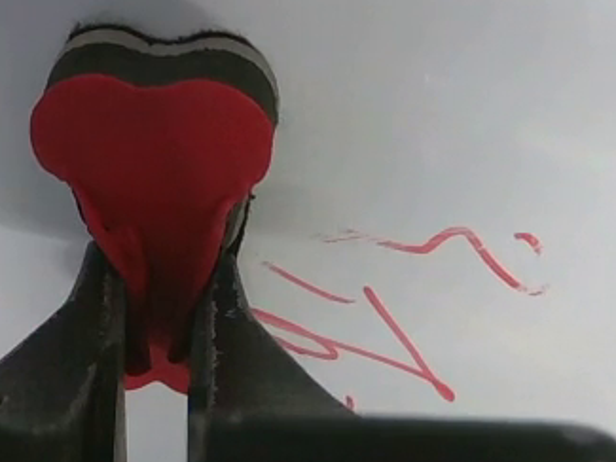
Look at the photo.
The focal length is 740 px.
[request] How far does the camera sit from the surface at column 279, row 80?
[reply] About 127 mm.
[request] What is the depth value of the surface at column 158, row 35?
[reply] About 122 mm.
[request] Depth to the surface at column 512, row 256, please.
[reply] About 148 mm.
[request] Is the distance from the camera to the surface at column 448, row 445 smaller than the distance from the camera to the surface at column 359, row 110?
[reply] Yes.
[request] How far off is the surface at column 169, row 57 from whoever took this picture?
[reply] About 113 mm.
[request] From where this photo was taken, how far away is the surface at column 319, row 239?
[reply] About 149 mm.
